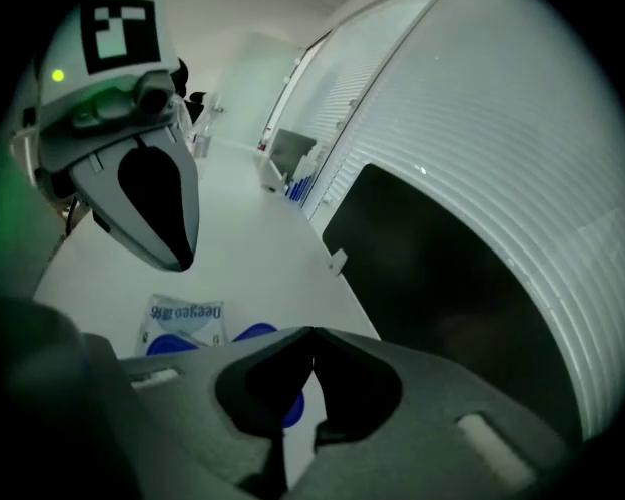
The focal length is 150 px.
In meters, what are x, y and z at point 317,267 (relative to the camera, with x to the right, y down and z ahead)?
(0.011, 0.040, 0.355)

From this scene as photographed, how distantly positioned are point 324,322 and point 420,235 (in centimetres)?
21.5

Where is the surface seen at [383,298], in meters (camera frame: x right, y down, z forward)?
(0.131, 0.090, 0.259)

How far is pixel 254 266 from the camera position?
0.272 m

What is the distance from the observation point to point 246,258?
277mm

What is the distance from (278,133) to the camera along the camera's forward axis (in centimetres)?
94.3

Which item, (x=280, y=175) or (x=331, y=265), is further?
(x=280, y=175)

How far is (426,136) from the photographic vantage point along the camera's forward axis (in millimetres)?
220

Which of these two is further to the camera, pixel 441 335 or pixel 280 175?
pixel 280 175

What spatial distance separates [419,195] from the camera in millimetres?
211

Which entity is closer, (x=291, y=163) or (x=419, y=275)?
(x=419, y=275)

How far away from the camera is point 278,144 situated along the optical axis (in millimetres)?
905

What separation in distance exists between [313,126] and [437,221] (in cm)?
70.3

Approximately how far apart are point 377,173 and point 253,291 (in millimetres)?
328

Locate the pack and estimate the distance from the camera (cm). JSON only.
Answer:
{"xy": [185, 318], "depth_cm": 14.2}

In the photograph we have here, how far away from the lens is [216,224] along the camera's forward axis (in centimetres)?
30.3

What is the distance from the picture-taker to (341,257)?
35.5 centimetres

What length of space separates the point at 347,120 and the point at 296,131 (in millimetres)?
466
